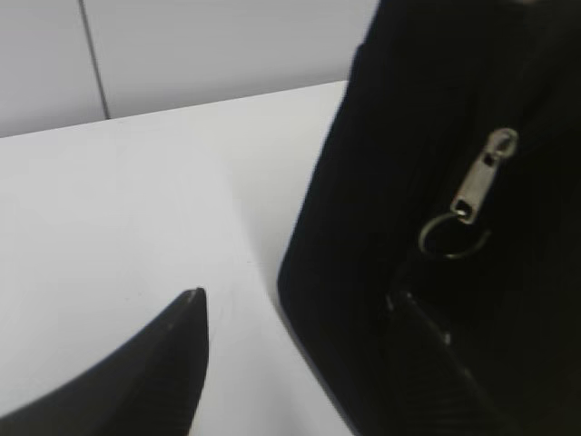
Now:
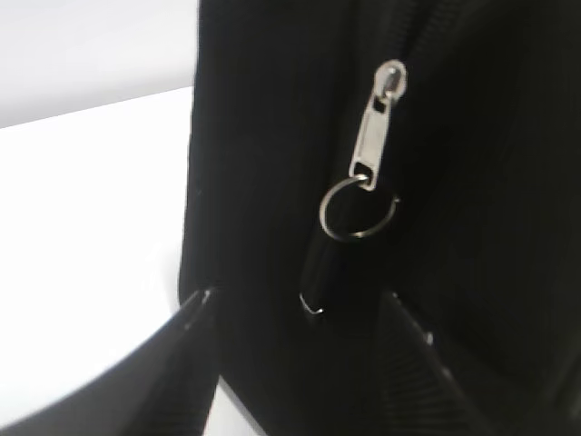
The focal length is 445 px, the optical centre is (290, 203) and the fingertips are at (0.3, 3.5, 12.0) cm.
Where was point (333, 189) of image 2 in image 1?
[435, 220]
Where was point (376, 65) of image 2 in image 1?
[492, 129]
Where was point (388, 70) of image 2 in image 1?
[502, 135]
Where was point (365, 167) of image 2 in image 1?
[466, 205]
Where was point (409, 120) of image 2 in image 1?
[510, 176]
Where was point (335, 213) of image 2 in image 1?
[432, 237]
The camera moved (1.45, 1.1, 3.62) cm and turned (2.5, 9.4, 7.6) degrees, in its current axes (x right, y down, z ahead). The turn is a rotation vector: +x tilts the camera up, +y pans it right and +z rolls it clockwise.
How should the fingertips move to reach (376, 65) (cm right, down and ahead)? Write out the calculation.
Match in image 1: (492, 129)
Lens distortion: small
Corrected for the turn = (492, 129) rotated by (-2.5, -9.4, -7.6) degrees = (399, 133)
Parallax in y = 133 - 65 = 68 px
Pixels from centre = 133 - 203 = -70 px
Depth = (focal length · move down - pixels from centre · move ahead) / parallax = (445 · 1.1 - (-70) · 3.62) / 68 = (489.5 - (-253.4)) / 68 = 742.9 / 68 = 10.9 cm
Right of the camera = (x - centre x) · depth / focal length = (376 - 290) · 10.9 / 445 = 2.1 cm
Down from the camera = (y - centre y) · depth / focal length = (65 - 203) · 10.9 / 445 = -3.4 cm
Offset = (right, down, depth) - fingertips = (2.1, -3.4, 10.9) - (0.3, 3.5, 12.0) = (1.8, -6.9, -1.1) cm
Is that point where the fingertips would close? no
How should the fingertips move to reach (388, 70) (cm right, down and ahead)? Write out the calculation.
Match in image 1: (502, 135)
Lens distortion: small
Corrected for the turn = (502, 135) rotated by (-2.5, -9.4, -7.6) degrees = (409, 137)
Parallax in y = 137 - 70 = 67 px
Pixels from centre = 137 - 203 = -66 px
Depth = (focal length · move down - pixels from centre · move ahead) / parallax = (445 · 1.1 - (-66) · 3.62) / 67 = (489.5 - (-238.92)) / 67 = 728.42 / 67 = 10.9 cm
Right of the camera = (x - centre x) · depth / focal length = (388 - 290) · 10.9 / 445 = 2.4 cm
Down from the camera = (y - centre y) · depth / focal length = (70 - 203) · 10.9 / 445 = -3.3 cm
Offset = (right, down, depth) - fingertips = (2.4, -3.3, 10.9) - (0.3, 3.5, 12.0) = (2.1, -6.8, -1.1) cm
Is that point where the fingertips would close? no
